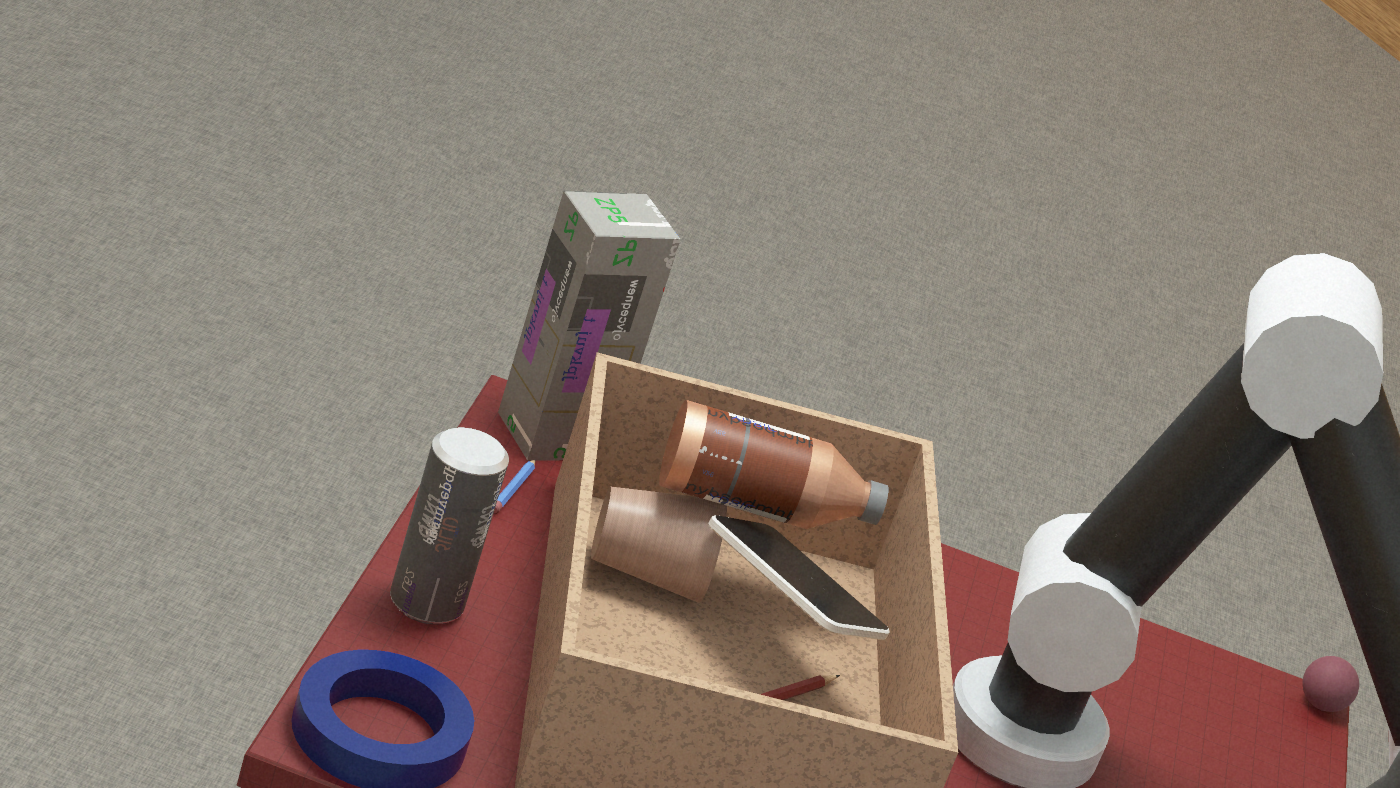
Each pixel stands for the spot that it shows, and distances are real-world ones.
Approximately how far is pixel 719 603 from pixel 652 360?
1.89m

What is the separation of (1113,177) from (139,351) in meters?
2.00

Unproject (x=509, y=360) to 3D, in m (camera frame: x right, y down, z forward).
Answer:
(-0.257, -0.045, 3.845)

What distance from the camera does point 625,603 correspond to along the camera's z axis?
2045 mm

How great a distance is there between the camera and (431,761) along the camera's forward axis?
1799mm

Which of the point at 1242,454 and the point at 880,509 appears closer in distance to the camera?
the point at 1242,454

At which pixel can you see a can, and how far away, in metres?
(449,525), 1.916 metres

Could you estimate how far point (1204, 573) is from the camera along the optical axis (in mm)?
3893

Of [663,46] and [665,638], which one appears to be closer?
[665,638]

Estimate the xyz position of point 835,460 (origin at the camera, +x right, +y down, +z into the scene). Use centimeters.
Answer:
(9.6, 4.7, 203.0)

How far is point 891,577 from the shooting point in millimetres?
2104

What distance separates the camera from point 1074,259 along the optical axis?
4628mm

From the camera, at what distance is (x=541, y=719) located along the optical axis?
1797mm

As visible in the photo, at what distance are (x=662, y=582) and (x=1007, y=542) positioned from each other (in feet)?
5.99

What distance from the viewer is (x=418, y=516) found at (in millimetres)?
1927

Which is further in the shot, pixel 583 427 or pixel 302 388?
pixel 302 388

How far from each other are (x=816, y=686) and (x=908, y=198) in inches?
106.05

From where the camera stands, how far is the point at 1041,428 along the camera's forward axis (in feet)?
13.49
